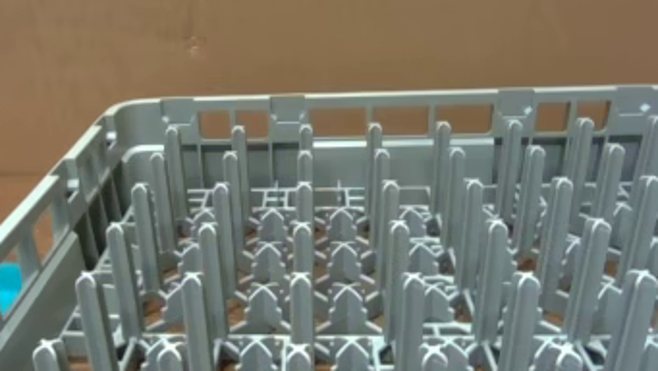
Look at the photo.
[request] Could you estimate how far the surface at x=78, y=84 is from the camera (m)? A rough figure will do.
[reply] 0.60
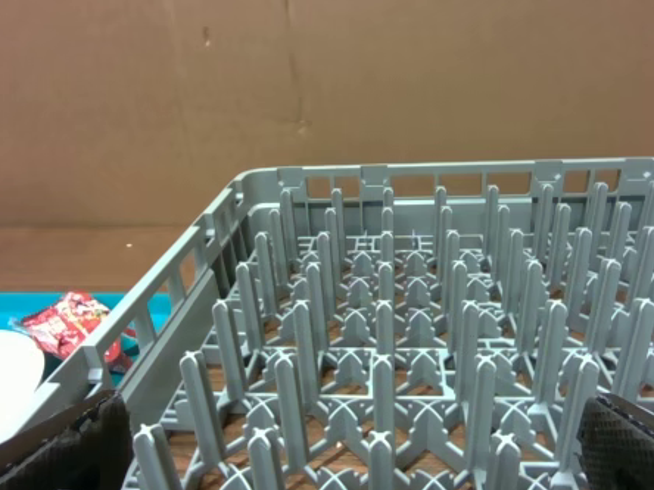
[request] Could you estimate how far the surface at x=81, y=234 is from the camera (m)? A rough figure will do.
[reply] 0.68
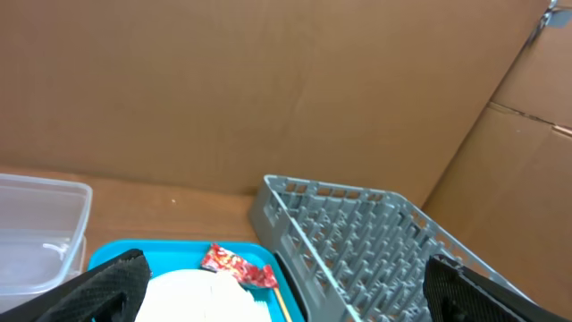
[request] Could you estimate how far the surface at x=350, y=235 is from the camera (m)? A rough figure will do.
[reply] 0.73
